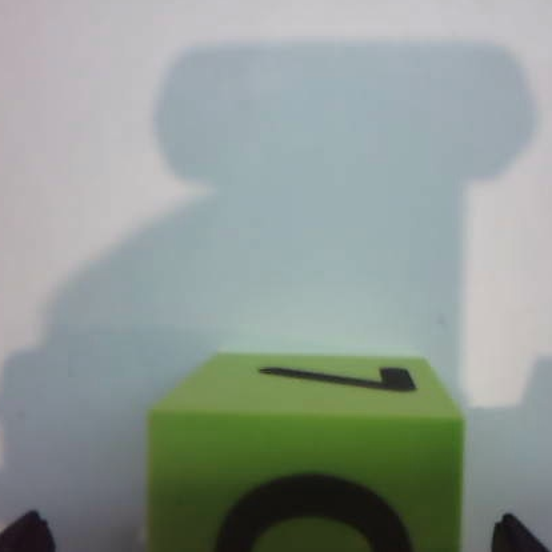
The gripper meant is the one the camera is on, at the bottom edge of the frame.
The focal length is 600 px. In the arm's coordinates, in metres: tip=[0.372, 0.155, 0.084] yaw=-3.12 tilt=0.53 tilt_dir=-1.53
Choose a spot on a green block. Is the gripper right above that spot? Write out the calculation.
Green block: pixel (304, 504)
Where the gripper would land: (274, 536)
Offset right in the picture ≈ 0.005 m
Offset up in the picture ≈ 0.005 m
Picture right, in the arm's axes = (cos(yaw), sin(yaw)) = (cos(-3.12), sin(-3.12)) = (-1.000, -0.022)
Picture up, in the arm's axes = (-sin(yaw), cos(yaw)) = (0.022, -1.000)
Move = offset right × picture right + offset up × picture up = 0.005 × (-1.000, -0.022) + 0.005 × (0.022, -1.000) = (-0.005, -0.005) m
New position = tip + move = (0.372, 0.155) + (-0.005, -0.005) = (0.367, 0.150) m
Distance to move = √((-0.005)² + (-0.005)²) = 0.007 m
Lined up (within 0.02 m)? 0.007 < 0.02, so yes
